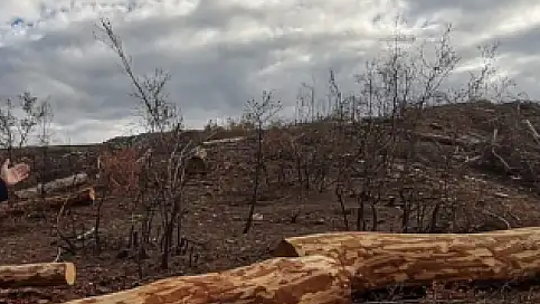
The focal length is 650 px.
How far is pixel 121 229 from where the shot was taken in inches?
330

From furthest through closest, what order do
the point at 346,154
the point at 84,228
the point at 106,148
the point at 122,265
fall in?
the point at 106,148
the point at 346,154
the point at 84,228
the point at 122,265

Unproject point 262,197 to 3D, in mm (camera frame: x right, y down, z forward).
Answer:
(-163, 751, 10902)

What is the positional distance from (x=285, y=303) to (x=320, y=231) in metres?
3.89

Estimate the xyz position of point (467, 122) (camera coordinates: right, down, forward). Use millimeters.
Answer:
(4185, -619, 15488)

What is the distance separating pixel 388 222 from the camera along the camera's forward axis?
29.7ft

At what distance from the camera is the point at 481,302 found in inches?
226

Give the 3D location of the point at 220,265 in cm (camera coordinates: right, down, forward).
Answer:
(-49, 112, 644)

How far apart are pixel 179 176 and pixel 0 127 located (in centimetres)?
545

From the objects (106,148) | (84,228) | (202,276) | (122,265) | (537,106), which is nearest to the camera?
(202,276)

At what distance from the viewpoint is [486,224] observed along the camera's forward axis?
833cm

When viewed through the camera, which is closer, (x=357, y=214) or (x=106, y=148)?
(x=357, y=214)

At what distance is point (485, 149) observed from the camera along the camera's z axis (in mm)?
13224

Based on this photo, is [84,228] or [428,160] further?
[428,160]

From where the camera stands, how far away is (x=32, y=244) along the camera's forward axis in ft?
25.6

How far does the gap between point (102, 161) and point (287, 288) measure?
7486mm

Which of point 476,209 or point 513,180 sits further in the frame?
point 513,180

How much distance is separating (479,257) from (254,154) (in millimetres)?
7120

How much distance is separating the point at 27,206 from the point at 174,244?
3786mm

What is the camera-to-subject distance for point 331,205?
10169 mm

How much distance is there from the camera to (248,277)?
457cm

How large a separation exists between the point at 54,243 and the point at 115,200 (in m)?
3.14

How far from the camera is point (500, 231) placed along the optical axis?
7253 mm
